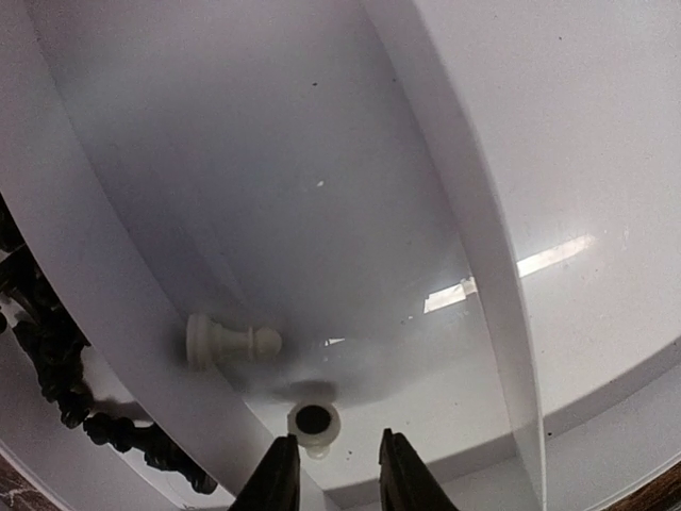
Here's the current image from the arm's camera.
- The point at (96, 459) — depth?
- About 11.3 cm from the camera.
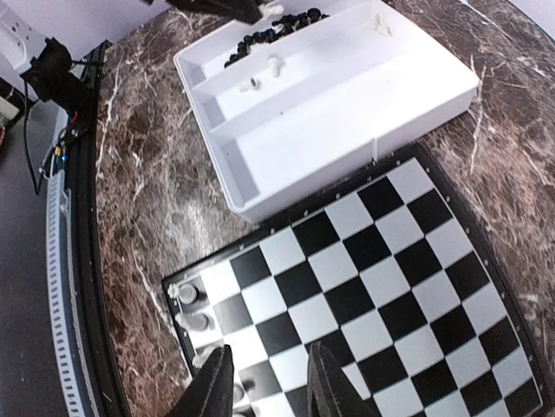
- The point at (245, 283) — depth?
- About 25.3 cm from the camera.
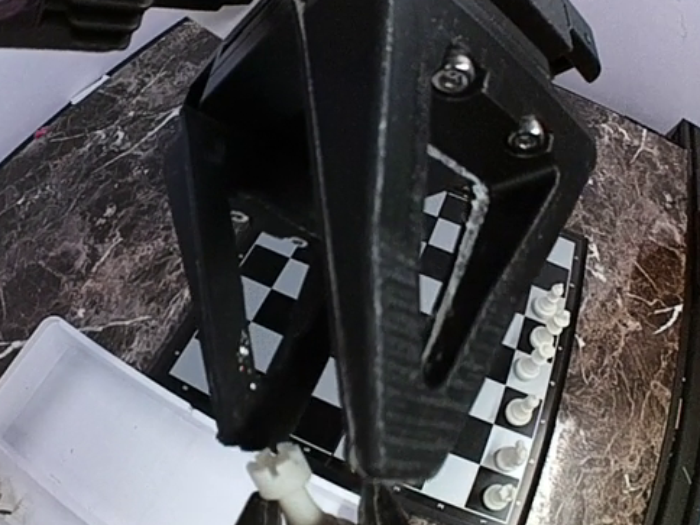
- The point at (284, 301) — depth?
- About 37.1 cm from the camera.
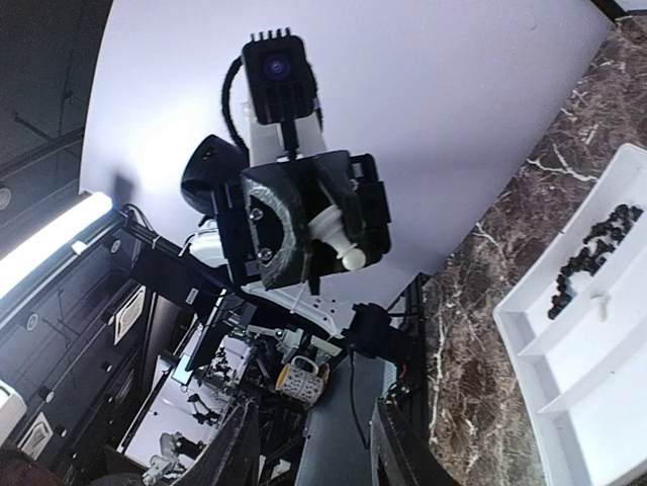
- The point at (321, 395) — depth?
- About 93.2 cm from the camera.
